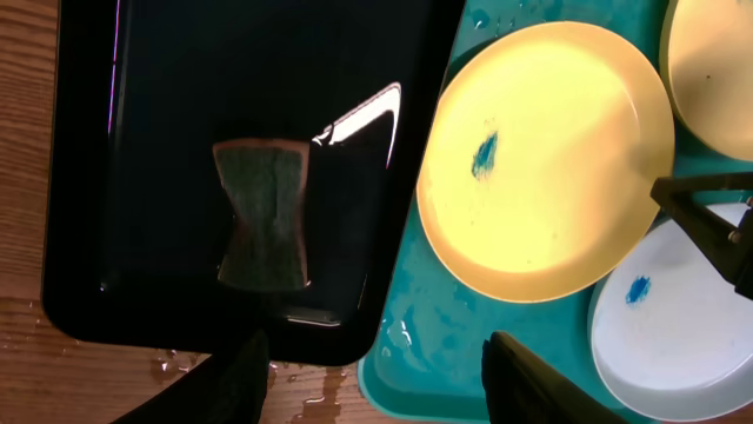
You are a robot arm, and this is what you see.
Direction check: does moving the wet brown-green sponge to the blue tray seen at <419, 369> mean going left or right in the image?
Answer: right
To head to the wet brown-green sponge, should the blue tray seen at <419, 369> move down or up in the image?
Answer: up
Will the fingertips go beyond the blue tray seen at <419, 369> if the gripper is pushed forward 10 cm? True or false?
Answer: false
